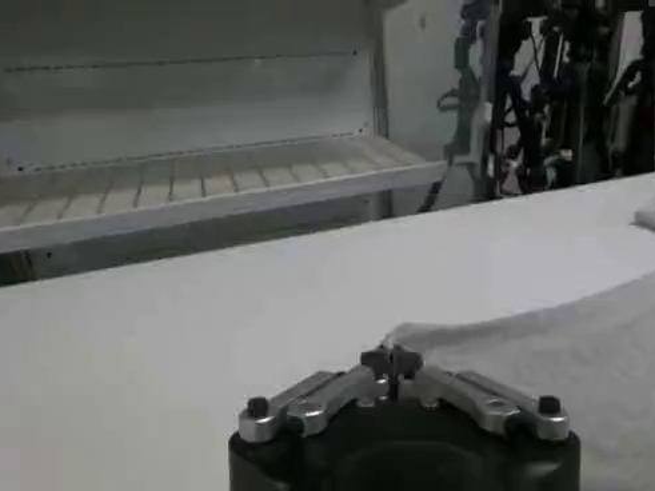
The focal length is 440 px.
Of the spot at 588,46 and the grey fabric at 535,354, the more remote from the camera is the spot at 588,46.
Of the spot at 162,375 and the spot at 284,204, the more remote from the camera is the spot at 284,204.
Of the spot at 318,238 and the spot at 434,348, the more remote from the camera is the spot at 318,238.
